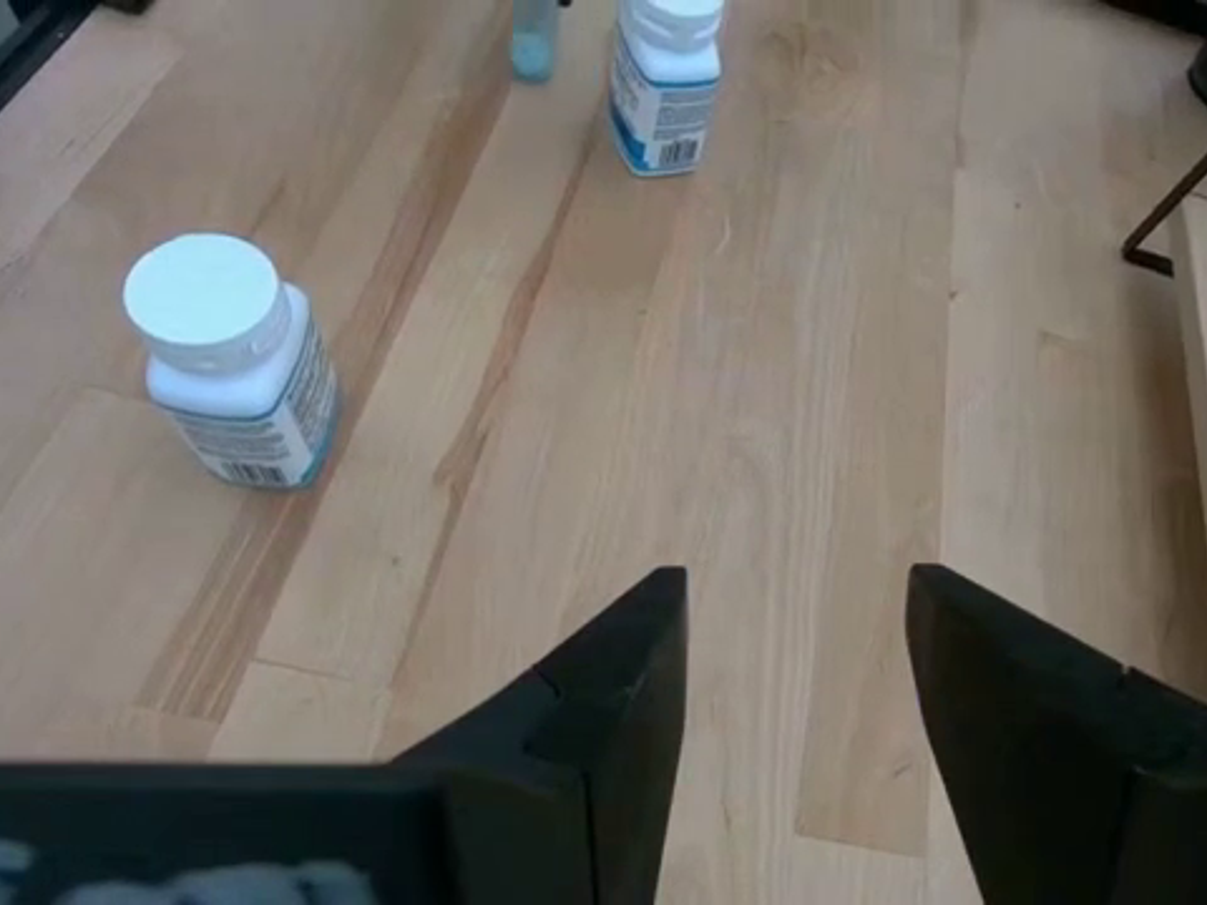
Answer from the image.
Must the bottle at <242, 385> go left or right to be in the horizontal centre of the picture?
right

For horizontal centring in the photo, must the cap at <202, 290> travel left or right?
right

